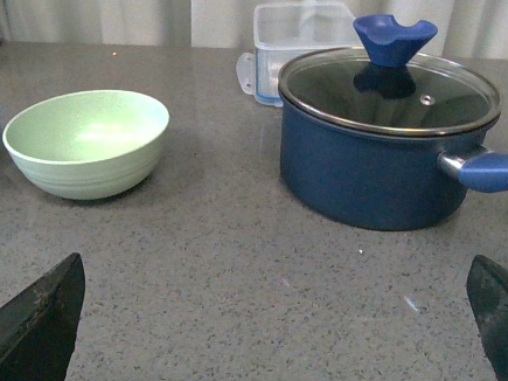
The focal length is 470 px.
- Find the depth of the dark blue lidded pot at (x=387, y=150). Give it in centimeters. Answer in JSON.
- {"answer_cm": 30.9}
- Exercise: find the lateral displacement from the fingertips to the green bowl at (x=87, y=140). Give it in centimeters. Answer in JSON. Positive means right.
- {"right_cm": -14.4}
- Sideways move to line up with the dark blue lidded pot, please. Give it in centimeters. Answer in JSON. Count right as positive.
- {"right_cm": 9.6}
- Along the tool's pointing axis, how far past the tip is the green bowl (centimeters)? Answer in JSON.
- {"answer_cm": 31.6}
